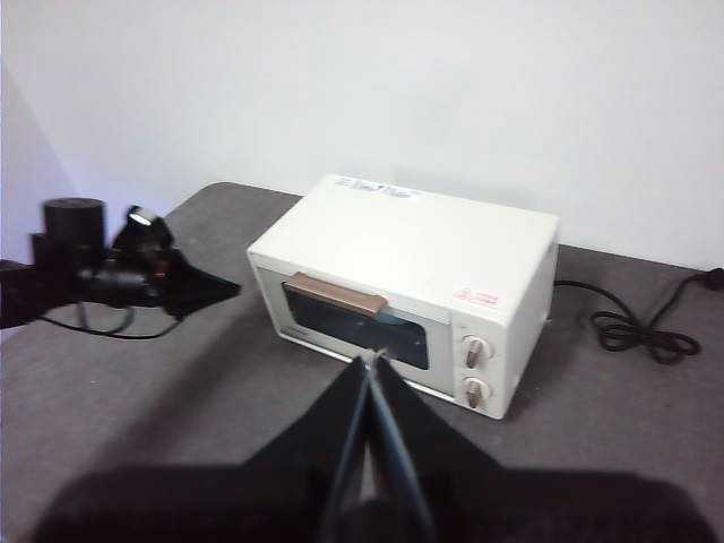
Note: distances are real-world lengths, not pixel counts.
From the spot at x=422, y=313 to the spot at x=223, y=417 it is 344mm.
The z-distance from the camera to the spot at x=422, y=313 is 584mm.
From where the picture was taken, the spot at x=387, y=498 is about 99mm away.
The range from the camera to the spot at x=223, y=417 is 727mm.
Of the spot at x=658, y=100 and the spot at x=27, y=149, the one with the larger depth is the spot at x=27, y=149.
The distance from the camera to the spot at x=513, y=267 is 587mm.
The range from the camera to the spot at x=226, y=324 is 870mm.
